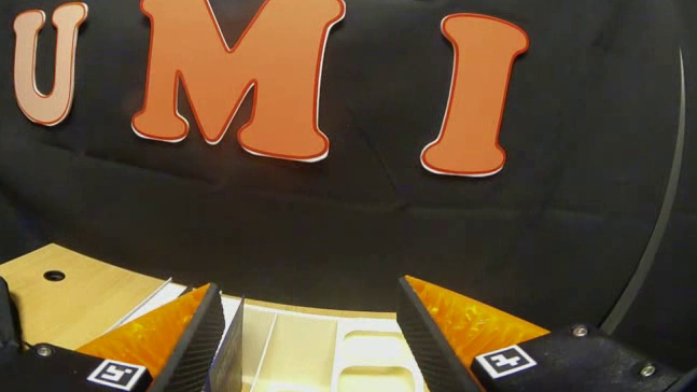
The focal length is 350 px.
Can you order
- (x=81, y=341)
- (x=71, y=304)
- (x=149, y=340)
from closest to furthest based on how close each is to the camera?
(x=149, y=340) → (x=81, y=341) → (x=71, y=304)

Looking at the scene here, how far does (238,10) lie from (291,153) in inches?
11.26

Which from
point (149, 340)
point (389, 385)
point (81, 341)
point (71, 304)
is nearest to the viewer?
point (149, 340)

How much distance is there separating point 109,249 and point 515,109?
929 millimetres

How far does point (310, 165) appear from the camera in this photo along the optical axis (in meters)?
0.566

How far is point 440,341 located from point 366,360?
1.005 feet

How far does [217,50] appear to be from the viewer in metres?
0.480

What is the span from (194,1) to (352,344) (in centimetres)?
62.8

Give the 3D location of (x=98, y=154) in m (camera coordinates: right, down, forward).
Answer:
(-0.506, -0.075, 0.568)

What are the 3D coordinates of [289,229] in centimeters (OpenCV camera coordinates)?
(-10.6, 7.2, 62.6)

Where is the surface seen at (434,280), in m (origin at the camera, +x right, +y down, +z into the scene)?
(0.179, 0.200, 0.678)

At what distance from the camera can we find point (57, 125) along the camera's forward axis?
1.785 feet

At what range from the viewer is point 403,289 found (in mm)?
150

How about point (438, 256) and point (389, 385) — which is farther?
point (438, 256)

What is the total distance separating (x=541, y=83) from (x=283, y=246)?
573 mm

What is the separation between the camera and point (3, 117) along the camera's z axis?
54.4cm

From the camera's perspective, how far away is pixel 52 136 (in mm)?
557

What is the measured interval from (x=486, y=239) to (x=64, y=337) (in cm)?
80.7

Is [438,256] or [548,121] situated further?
[438,256]

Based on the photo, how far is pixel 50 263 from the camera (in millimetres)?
619

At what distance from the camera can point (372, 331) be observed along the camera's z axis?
40.2cm

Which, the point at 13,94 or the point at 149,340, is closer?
the point at 149,340

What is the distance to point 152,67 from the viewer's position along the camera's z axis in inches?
19.16
